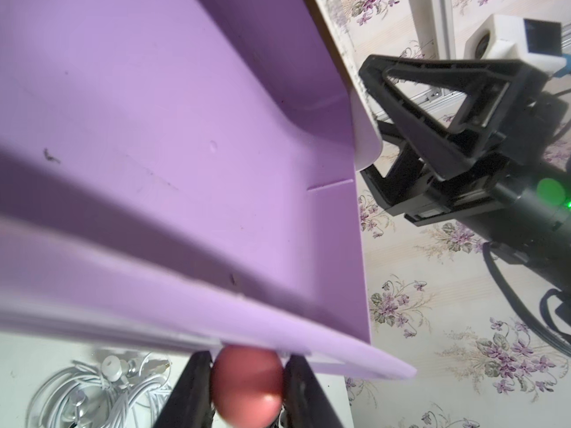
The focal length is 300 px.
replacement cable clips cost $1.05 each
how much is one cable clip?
$1.05
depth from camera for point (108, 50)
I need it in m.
0.083
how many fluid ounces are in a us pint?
there are 16 us fluid ounces in a us pint.
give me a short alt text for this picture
robot wrist view of a purple bin and floral wallpaper
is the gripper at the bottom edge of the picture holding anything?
it seems to have a round, reddish object between its dark fingers.
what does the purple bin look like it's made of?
smooth plastic, probably
